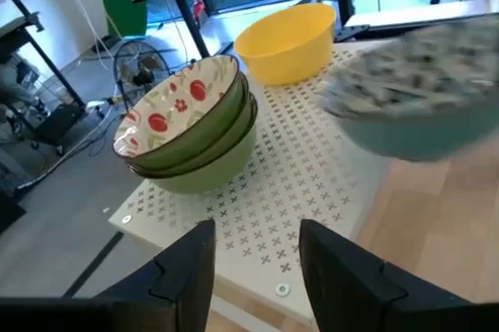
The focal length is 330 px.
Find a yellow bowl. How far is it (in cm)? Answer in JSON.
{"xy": [283, 60], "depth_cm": 34.6}
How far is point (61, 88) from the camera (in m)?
3.676
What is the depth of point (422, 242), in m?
0.329
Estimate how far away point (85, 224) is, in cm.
215.6
